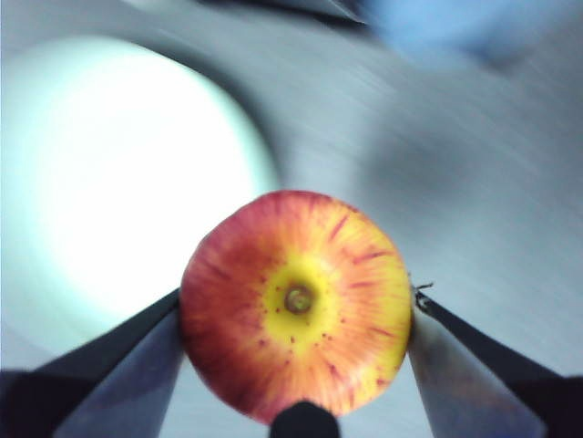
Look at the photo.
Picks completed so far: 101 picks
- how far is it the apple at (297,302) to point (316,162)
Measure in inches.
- 6.7 in.
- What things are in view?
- An apple, gripper fingers, a round white object and a blurry blue object on a grey surface are in view.
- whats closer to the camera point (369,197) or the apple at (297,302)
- The apple at (297,302).
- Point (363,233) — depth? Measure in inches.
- 4.6 in.
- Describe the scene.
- A red and yellow apple sits between the gripper's fingers, close to the camera. Behind it is a blurry grey surface with a round white object, perhaps a plate or bowl, on the left. A blurry blue object is at the top right.
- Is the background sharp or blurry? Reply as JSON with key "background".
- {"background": "blurry"}
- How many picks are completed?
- 101 picks
